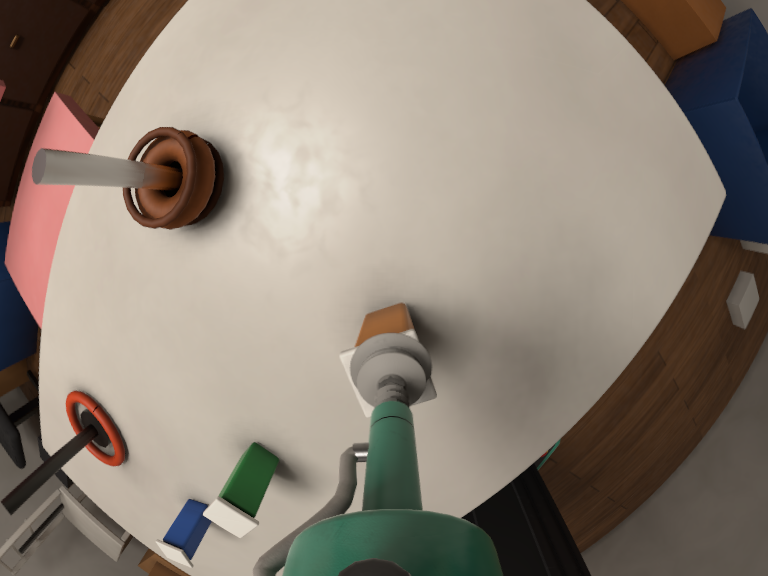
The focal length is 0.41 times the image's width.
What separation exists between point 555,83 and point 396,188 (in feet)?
0.60

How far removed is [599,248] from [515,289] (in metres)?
0.10

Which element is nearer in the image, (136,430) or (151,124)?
(151,124)

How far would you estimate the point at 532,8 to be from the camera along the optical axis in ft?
0.65

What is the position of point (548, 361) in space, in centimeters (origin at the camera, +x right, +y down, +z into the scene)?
(15.9, 7.1, 27.3)

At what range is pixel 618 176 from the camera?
23.3 cm

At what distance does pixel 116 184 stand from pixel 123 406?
0.32m

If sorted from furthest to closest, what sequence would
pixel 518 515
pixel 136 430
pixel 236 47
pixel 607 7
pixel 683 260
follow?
1. pixel 607 7
2. pixel 518 515
3. pixel 136 430
4. pixel 683 260
5. pixel 236 47

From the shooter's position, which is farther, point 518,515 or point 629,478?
point 629,478

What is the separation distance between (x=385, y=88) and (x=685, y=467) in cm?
259.3

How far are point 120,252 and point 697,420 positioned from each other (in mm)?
2525

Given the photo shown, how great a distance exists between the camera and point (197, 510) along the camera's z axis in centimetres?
31.4

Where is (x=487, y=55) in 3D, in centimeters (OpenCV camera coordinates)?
(9.0, -20.3, 21.5)

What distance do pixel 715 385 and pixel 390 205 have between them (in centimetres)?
225.4

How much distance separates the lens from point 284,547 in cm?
6.2

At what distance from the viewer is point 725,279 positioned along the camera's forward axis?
3.131 feet

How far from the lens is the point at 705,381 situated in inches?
42.41

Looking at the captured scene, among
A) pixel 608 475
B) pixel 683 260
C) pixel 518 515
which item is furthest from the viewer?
pixel 608 475

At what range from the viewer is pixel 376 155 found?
238 mm

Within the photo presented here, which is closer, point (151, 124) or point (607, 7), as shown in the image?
point (151, 124)

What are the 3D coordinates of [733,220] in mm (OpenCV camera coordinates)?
(1425, -275, 699)

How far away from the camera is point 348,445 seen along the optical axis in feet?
0.97

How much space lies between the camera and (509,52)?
0.699 feet
